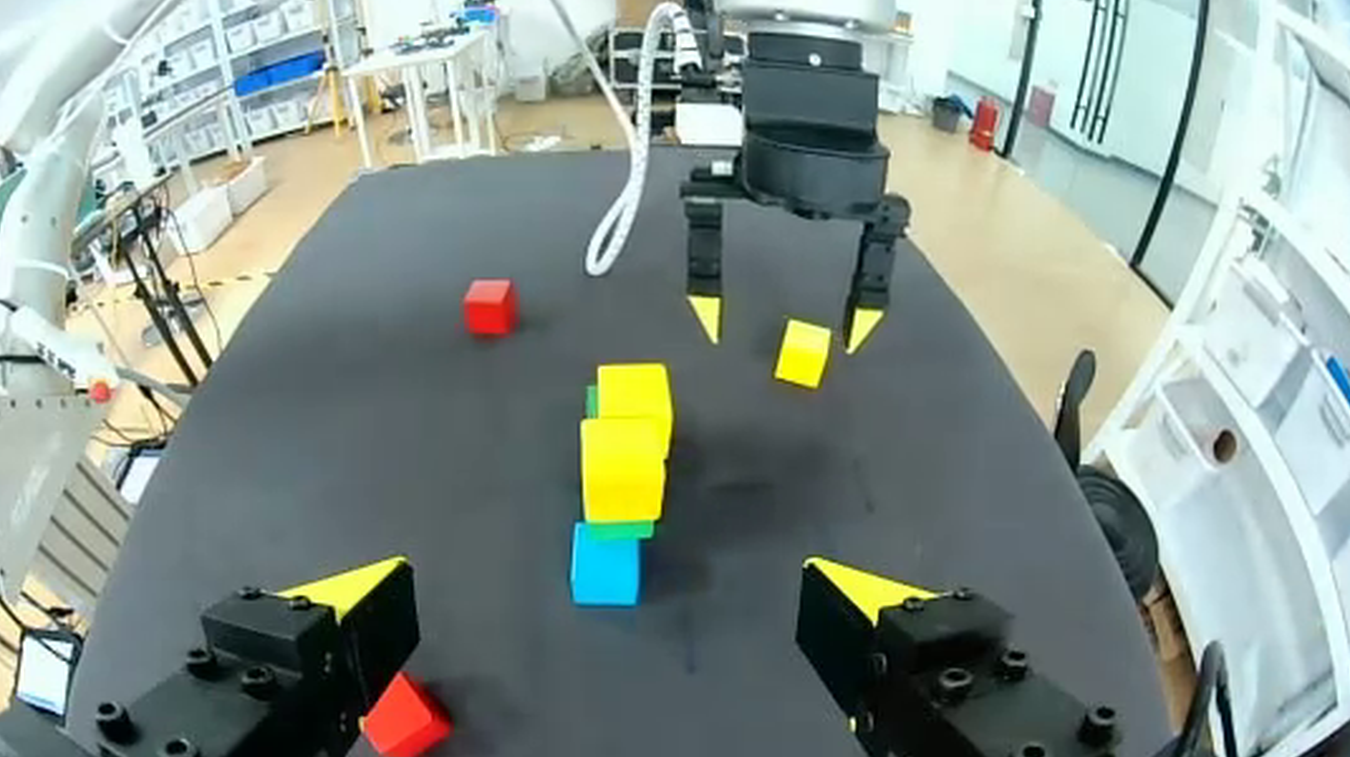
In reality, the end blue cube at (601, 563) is 3.0 centimetres wide.
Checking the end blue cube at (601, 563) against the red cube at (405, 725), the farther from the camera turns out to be the end blue cube.
